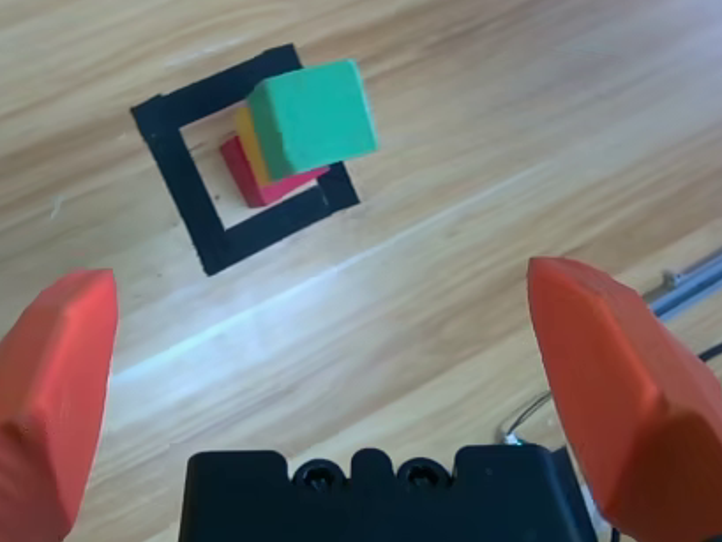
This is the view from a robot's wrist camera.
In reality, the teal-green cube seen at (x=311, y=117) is 5.1 centimeters wide.
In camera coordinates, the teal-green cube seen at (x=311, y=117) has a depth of 30.3 centimeters.
